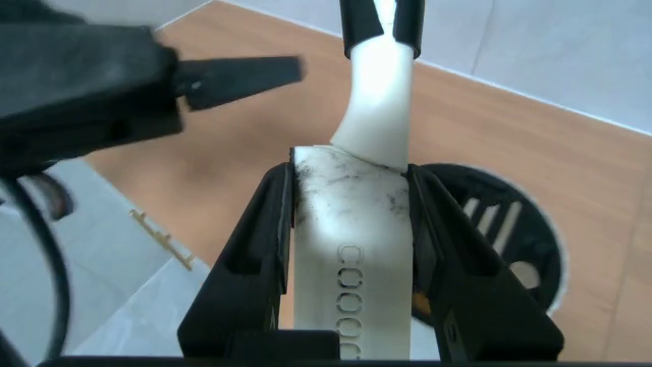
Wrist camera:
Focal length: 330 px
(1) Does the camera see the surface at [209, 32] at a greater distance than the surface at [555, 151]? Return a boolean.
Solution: True
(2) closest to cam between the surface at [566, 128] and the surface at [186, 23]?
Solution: The surface at [566, 128].
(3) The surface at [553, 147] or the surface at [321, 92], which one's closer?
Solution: The surface at [553, 147].
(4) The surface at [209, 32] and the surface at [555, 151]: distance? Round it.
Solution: 0.92 m.
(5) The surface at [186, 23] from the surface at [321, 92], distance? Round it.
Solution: 0.55 m.
